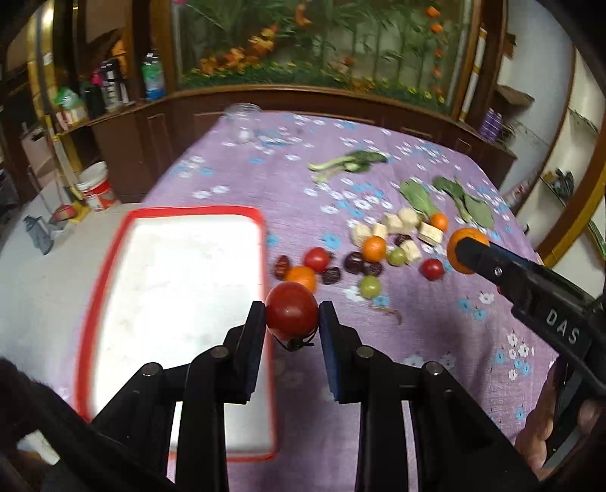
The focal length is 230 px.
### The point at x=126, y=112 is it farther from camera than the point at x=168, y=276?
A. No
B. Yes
B.

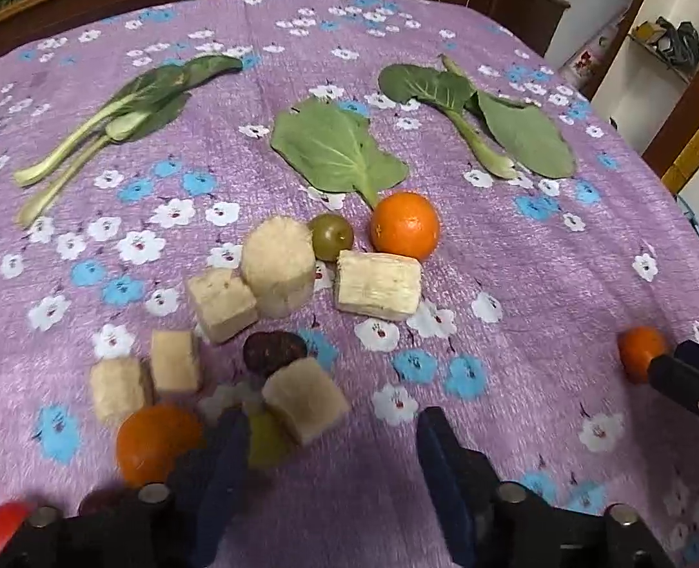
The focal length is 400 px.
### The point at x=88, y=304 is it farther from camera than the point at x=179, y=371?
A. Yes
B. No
A.

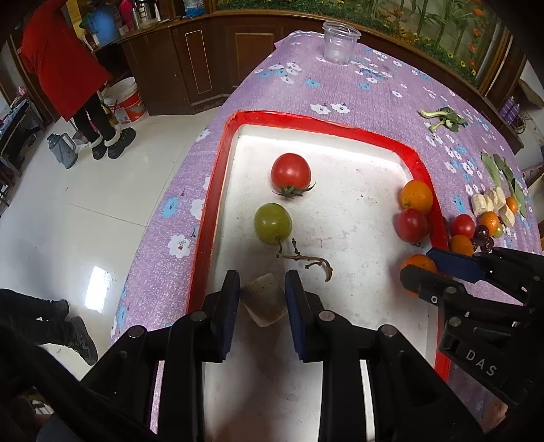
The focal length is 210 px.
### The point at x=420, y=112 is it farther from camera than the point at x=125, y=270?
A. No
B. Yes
A.

